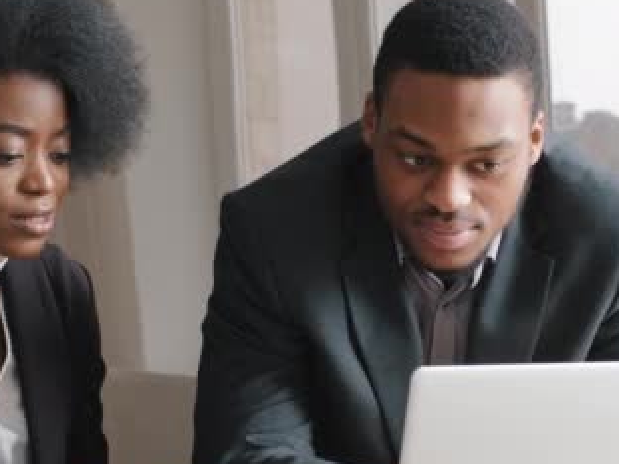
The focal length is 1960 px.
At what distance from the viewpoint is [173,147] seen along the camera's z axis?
413 centimetres

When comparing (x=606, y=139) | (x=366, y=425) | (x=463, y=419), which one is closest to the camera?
(x=463, y=419)

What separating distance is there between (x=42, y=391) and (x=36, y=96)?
40cm

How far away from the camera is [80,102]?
2653 millimetres

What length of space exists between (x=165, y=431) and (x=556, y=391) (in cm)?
228

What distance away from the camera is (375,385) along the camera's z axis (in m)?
2.50

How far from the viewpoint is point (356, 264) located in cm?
254

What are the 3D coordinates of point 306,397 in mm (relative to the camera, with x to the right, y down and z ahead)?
(-4, 215, 2541)

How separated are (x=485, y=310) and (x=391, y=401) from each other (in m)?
0.17

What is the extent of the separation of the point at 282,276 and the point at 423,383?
29.2 inches

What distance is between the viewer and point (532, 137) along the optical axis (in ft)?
8.16

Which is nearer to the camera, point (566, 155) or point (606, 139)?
point (566, 155)

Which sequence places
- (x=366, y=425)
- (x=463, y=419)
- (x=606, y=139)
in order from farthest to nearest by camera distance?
1. (x=606, y=139)
2. (x=366, y=425)
3. (x=463, y=419)

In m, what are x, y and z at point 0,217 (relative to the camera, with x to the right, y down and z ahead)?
(-0.40, -0.02, 2.50)

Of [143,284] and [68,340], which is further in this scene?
[143,284]

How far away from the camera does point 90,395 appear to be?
2773 mm

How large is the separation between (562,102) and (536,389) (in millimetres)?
1983

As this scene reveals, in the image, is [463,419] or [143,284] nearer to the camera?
[463,419]

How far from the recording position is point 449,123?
2.35m

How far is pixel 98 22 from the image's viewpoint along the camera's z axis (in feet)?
8.91

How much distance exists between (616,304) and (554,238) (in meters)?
0.12

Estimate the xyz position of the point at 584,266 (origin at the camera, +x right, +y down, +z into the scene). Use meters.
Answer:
(0.36, 0.05, 2.56)

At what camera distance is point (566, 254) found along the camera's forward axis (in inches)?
101
